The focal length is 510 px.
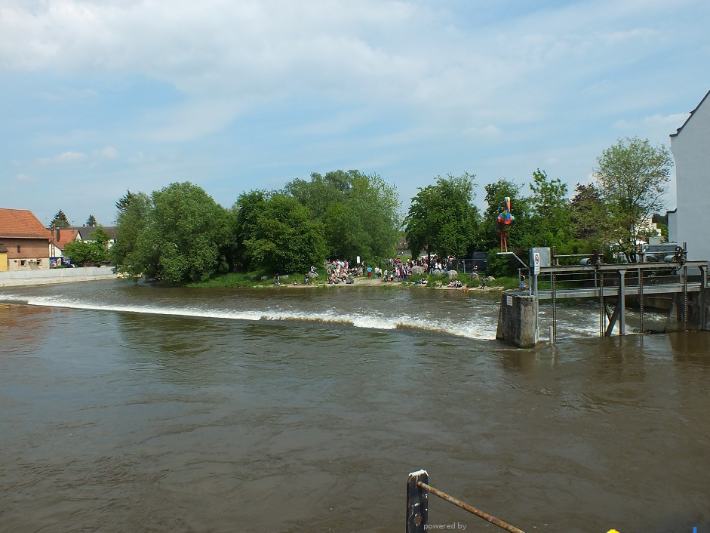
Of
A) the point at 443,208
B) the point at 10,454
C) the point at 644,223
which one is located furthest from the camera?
the point at 443,208

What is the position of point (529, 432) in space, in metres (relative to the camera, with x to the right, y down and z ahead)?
(3.18, 3.02, 9.23)

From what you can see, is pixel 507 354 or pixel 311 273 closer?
pixel 507 354

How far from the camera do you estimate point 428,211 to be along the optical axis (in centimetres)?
4830

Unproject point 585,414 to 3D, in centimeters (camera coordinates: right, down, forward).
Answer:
(460, 296, 1007)

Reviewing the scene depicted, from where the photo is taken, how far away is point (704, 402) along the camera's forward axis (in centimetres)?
1060

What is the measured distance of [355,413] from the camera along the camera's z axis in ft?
34.8

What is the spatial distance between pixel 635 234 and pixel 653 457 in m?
29.3

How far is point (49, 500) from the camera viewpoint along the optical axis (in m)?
7.33

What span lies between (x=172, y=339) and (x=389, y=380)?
11040 millimetres

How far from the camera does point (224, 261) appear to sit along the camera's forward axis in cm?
5585

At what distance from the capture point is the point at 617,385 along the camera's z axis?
12105mm

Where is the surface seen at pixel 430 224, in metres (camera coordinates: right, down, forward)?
(7.14, -3.96, 47.64)

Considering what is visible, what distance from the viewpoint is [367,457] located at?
8351mm

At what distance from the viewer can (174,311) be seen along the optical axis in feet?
100

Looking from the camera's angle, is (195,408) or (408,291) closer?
(195,408)

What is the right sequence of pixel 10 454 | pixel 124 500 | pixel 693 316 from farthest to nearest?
pixel 693 316
pixel 10 454
pixel 124 500

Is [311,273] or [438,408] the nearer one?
[438,408]

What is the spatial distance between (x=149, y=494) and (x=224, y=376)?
6.78 m

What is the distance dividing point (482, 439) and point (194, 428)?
5437 mm

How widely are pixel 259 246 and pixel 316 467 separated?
1726 inches

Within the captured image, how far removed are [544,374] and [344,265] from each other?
3788 centimetres

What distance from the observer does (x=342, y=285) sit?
44.3m
